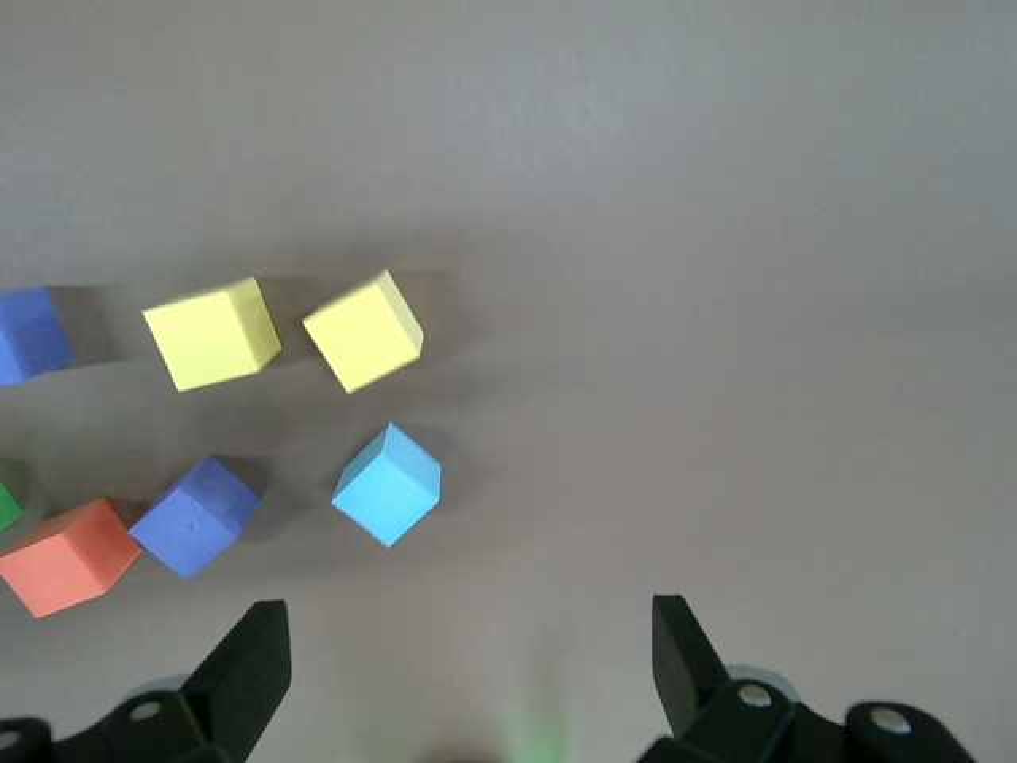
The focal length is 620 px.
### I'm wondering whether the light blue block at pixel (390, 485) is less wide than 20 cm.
yes

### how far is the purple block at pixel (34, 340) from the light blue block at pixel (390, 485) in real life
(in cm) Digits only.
28.1

